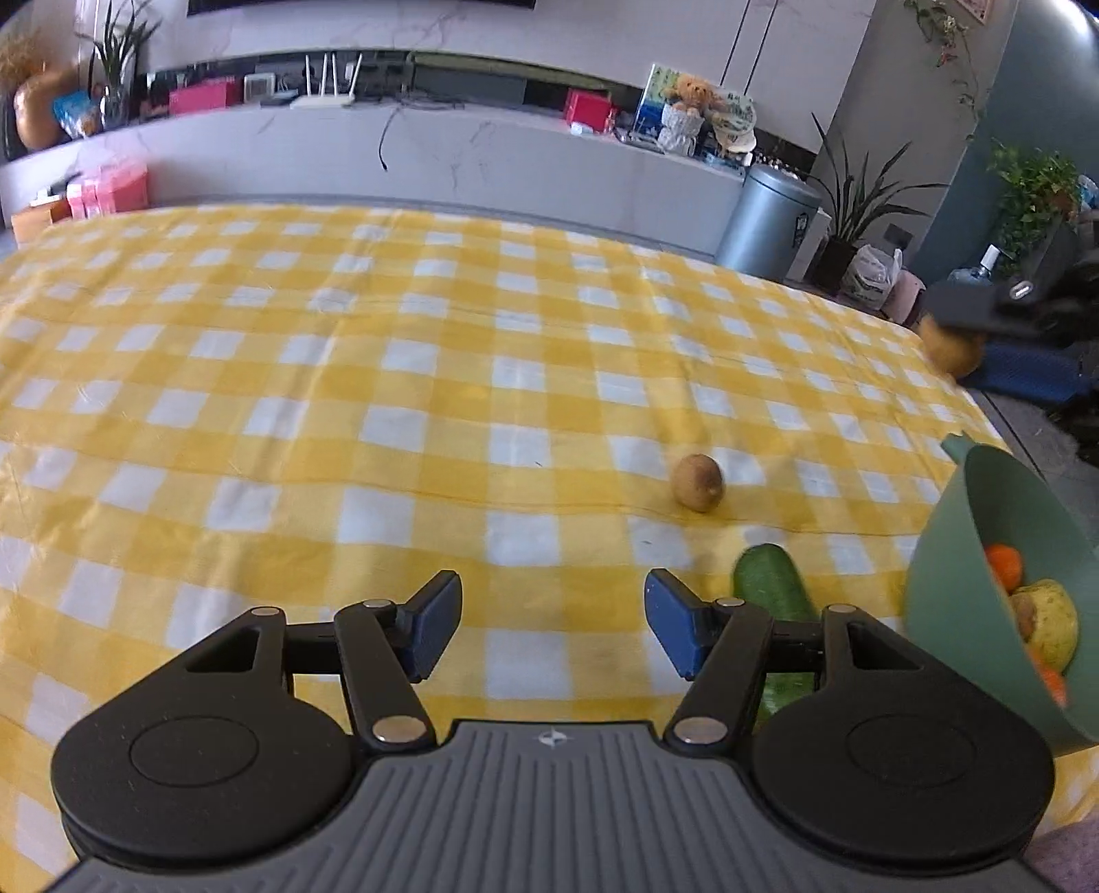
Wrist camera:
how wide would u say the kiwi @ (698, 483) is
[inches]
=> 1.0 inches.
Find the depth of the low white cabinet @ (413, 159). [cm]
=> 135.3 centimetres.
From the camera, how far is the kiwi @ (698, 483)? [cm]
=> 23.8 centimetres.
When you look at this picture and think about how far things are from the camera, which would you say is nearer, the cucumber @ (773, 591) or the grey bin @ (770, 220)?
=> The cucumber.
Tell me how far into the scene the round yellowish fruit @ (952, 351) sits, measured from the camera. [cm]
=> 12.7 centimetres.
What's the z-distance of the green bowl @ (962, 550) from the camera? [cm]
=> 17.2 centimetres.
